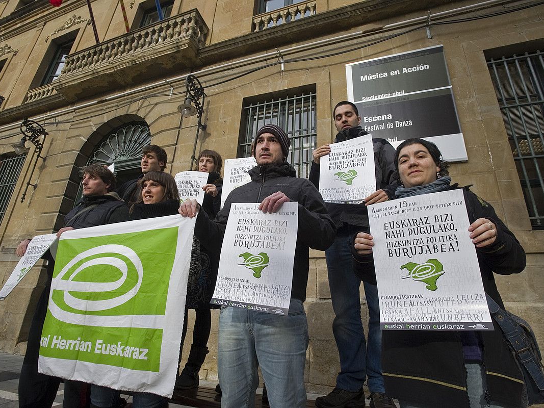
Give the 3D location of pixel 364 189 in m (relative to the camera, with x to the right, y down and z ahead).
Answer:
(0.75, -0.12, 2.38)

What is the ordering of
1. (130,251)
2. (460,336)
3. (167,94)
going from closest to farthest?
1. (460,336)
2. (130,251)
3. (167,94)

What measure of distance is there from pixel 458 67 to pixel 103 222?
5.62 metres

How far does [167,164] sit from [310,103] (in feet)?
10.2

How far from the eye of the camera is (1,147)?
28.9 ft

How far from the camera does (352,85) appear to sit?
5.30m

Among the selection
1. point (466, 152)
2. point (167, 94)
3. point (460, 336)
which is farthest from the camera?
point (167, 94)

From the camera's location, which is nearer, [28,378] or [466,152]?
[28,378]

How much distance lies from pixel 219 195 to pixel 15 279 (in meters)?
1.95

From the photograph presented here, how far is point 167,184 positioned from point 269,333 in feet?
4.80

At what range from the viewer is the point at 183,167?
585 centimetres

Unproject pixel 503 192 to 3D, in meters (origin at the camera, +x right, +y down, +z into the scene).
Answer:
(3.10, -0.16, 3.97)

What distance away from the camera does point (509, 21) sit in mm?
4931

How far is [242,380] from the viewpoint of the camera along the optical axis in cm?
153

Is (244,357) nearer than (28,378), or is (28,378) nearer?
(244,357)

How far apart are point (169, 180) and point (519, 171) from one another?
4.71 meters

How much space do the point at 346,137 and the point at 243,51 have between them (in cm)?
496

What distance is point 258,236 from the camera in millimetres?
1677

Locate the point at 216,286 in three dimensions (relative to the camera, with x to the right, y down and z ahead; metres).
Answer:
(-0.31, 0.47, 1.66)

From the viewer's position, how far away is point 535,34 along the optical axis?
469 centimetres

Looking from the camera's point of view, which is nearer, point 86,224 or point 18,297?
point 86,224

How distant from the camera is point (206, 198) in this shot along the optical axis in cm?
324

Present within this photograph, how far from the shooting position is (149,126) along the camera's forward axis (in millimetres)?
6750
